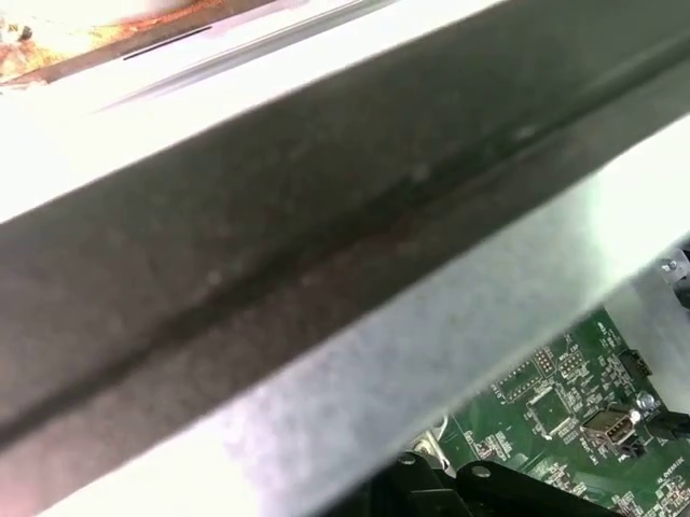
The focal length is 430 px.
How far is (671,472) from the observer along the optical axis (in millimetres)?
187

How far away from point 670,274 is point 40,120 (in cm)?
31.2

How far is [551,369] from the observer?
18.5 centimetres

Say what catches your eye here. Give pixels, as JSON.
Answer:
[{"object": "case wall", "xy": [323, 237]}]

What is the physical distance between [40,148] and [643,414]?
0.29m

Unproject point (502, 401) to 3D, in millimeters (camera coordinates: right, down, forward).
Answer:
(67, 58, 178)

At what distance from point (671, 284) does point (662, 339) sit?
3.0 centimetres

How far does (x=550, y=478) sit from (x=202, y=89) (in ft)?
0.76

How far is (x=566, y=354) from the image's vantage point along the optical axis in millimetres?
188

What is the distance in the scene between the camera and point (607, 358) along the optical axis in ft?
0.63

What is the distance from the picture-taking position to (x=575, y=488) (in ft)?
0.58

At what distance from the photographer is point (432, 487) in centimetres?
12.1

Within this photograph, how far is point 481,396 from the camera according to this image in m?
0.18

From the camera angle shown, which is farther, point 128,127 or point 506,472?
point 128,127

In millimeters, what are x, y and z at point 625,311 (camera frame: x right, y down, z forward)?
(143, 25, 214)

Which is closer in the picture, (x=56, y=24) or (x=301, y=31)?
(x=56, y=24)

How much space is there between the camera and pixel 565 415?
18.2cm
